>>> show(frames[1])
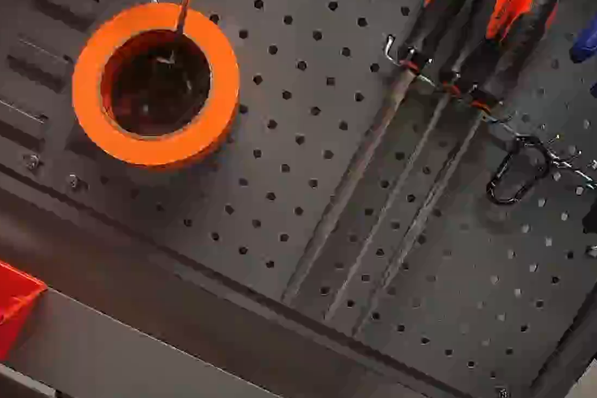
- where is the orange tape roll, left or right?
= left
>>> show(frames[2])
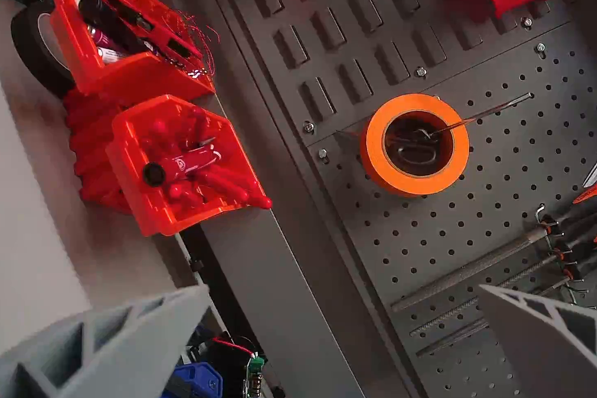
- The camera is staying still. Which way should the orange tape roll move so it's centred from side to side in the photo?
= left
